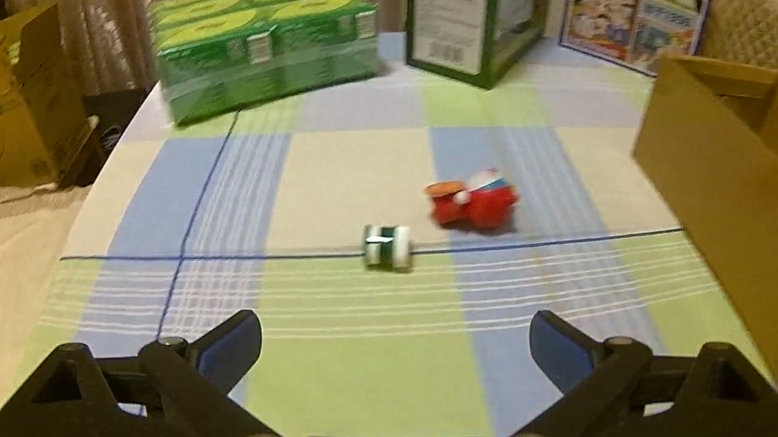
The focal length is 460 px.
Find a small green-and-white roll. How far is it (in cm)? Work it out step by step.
Position in the image: (388, 248)
Edge pixels: (361, 248), (410, 249)
Size in pixels = √((410 − 361)² + (249 − 248)²) = 49 px
Physical size ≈ 3.5 cm
Distance = focal length × physical size ÷ size in pixels = 460 × 3.5 ÷ 49 = 32.9 cm
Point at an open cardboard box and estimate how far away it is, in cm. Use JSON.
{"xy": [733, 184], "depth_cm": 30.0}
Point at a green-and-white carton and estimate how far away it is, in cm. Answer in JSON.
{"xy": [480, 0], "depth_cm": 48.5}
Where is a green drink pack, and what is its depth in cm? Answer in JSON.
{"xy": [269, 49], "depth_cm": 47.1}
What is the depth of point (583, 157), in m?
0.455
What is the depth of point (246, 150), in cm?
44.7
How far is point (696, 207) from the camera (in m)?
0.355
